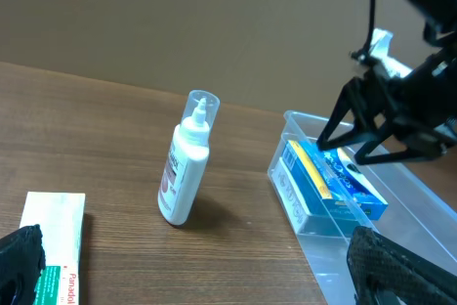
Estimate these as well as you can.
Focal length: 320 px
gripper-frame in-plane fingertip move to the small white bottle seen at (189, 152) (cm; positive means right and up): [-0.7, -7.2]
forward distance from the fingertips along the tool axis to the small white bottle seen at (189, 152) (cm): 17.9
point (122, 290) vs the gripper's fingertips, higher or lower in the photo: lower
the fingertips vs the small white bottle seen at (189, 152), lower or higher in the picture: lower
